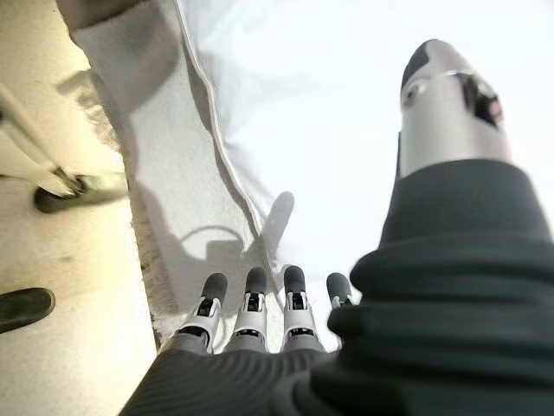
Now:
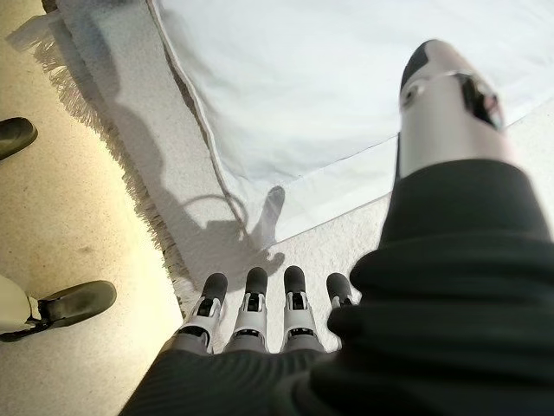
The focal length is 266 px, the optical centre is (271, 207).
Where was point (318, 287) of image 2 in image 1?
hidden
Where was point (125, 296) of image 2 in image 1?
[101, 310]
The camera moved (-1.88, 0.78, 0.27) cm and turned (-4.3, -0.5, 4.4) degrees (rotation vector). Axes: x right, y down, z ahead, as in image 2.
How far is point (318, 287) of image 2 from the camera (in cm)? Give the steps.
Same point in image 1: hidden, so can't triangulate
Estimated depth: about 28.8 cm
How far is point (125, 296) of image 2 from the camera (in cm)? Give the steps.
Same point in image 1: (101, 310)
Lens distortion: small
Corrected for the turn = (101, 310) rotated by (4.3, 0.5, -4.4) degrees = (116, 299)
Parallax in x = 116 - 125 = -9 px, too small to triangulate
Estimated depth: about 52.1 cm
